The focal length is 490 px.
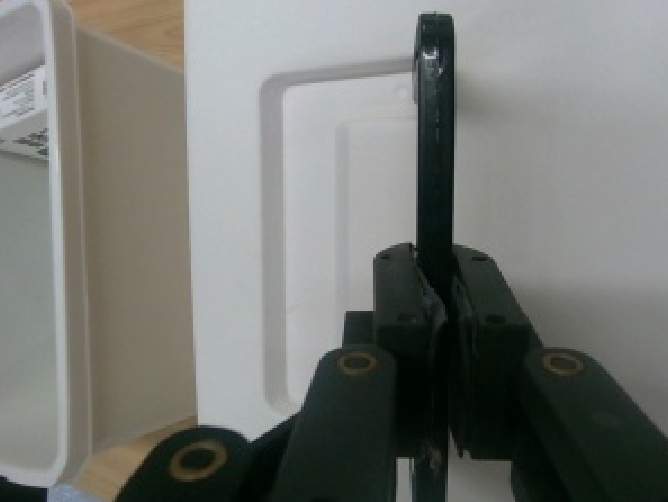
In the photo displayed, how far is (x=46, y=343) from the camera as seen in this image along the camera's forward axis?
15.75 inches

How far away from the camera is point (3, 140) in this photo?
355 millimetres

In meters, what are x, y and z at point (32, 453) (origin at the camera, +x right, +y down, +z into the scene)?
(-0.156, 0.106, 0.272)

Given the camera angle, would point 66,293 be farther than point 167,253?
No

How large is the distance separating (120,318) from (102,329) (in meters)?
0.012

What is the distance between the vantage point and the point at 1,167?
383 mm

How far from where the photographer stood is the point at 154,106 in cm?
29.0

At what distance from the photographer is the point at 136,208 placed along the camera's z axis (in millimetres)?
273

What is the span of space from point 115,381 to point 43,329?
188 mm

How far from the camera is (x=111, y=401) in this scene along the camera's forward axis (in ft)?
0.820

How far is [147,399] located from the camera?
26.9cm

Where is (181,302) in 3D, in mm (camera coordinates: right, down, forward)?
(-87, 30, 294)

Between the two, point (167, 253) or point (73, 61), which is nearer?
point (73, 61)

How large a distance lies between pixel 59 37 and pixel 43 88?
0.243 ft

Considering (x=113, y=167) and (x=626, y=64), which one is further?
(x=113, y=167)

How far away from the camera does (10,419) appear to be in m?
0.341
